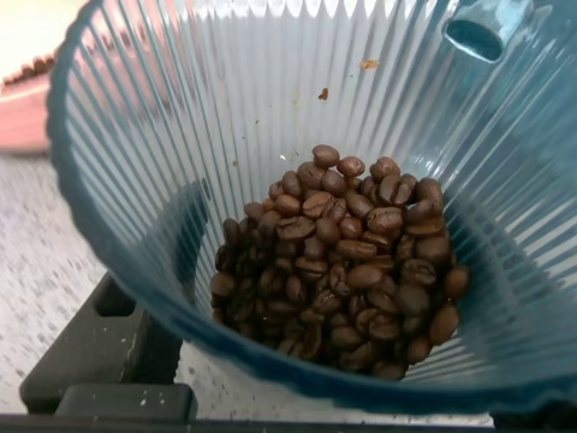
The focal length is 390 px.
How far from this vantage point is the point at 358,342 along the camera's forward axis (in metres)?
0.10

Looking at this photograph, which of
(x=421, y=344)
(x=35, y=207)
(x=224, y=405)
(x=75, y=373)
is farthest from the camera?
(x=35, y=207)

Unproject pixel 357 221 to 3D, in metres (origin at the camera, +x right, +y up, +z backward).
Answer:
(0.020, -0.002, -0.115)

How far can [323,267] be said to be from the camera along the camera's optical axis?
11.0 cm

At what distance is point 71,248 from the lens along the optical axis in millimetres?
213

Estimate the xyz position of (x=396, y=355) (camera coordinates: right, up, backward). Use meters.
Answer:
(0.028, -0.036, -0.101)

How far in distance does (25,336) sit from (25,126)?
106 millimetres

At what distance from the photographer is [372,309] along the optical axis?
10.3cm

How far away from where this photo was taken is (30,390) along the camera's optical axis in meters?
0.07

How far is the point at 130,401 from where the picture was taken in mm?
62

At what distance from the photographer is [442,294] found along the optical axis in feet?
0.35

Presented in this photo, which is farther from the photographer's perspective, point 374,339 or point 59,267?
point 59,267

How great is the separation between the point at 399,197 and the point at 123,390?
0.289 ft

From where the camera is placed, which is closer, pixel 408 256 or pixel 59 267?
pixel 408 256

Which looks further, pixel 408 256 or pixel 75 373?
pixel 408 256

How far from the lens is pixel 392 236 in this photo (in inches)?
4.44

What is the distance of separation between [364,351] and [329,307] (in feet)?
0.05

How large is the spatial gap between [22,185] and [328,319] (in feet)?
0.72

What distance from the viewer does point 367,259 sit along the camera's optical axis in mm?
110

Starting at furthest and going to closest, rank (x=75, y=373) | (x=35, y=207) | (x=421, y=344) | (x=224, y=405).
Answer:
(x=35, y=207) → (x=224, y=405) → (x=421, y=344) → (x=75, y=373)

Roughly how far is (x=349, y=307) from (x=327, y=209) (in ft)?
0.10

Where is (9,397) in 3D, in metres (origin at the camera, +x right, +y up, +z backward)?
(-0.126, -0.082, -0.172)
